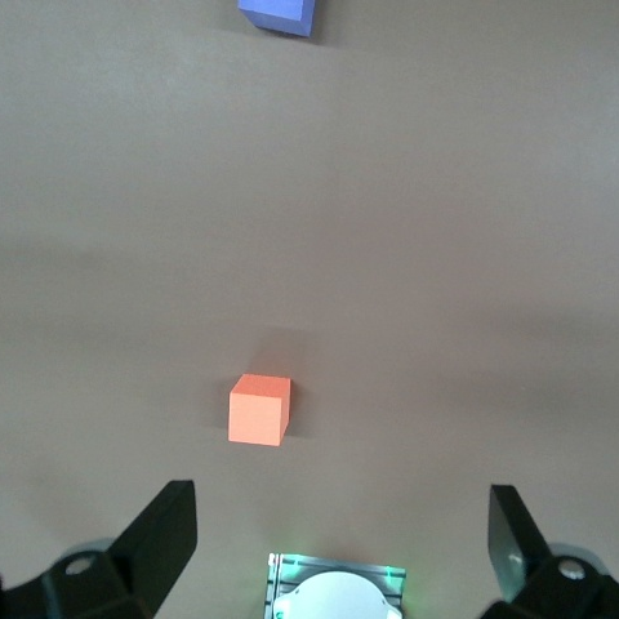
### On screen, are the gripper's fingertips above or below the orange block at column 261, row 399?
Below

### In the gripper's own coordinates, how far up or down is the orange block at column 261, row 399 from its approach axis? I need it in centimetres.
8.8 cm down

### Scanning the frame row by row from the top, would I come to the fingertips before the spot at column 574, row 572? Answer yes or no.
Yes

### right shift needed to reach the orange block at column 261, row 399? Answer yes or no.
No

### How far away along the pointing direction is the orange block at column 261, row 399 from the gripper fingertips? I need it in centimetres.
40.2 cm

